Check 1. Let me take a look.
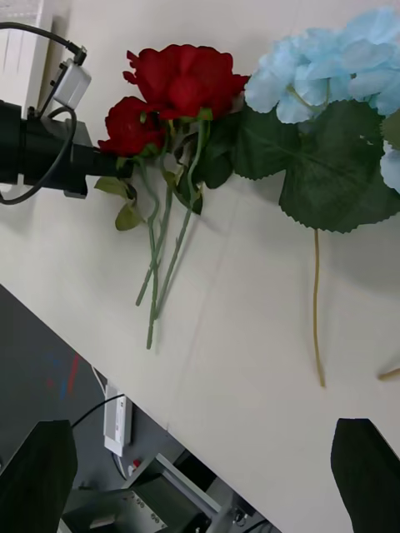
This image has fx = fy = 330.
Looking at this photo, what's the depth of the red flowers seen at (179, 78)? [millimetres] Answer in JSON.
{"answer_mm": 306}
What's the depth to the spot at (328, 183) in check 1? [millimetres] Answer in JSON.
{"answer_mm": 226}
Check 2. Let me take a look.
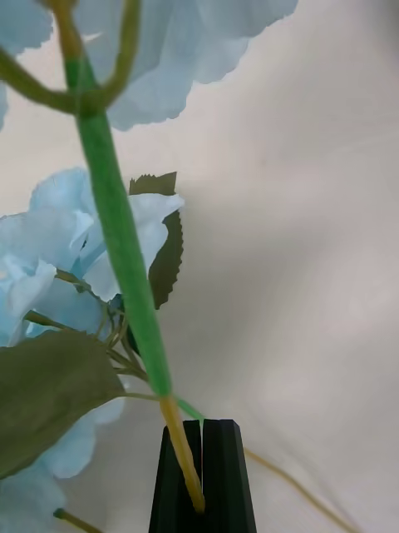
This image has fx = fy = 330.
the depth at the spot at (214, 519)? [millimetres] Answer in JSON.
{"answer_mm": 79}
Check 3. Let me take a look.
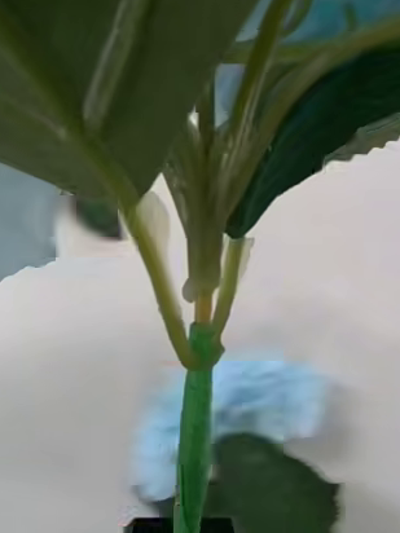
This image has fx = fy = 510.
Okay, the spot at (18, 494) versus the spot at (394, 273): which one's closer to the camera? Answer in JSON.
{"answer": "spot at (394, 273)"}
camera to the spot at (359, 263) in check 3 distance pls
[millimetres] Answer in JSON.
{"answer_mm": 388}
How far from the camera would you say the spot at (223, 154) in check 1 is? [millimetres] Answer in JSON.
{"answer_mm": 347}
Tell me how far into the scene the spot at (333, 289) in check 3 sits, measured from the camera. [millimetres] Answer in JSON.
{"answer_mm": 392}
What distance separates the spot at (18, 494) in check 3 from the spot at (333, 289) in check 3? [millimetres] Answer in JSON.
{"answer_mm": 366}
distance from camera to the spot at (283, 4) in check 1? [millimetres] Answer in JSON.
{"answer_mm": 329}
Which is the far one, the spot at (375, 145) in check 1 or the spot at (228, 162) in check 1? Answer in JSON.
{"answer": "spot at (228, 162) in check 1"}
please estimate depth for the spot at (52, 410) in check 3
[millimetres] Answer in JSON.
{"answer_mm": 491}
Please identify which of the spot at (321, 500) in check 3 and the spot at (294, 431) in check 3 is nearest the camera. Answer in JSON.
{"answer": "spot at (321, 500) in check 3"}
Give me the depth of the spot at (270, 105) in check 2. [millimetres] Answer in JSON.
{"answer_mm": 192}
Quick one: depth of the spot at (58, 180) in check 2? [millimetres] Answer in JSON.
{"answer_mm": 138}
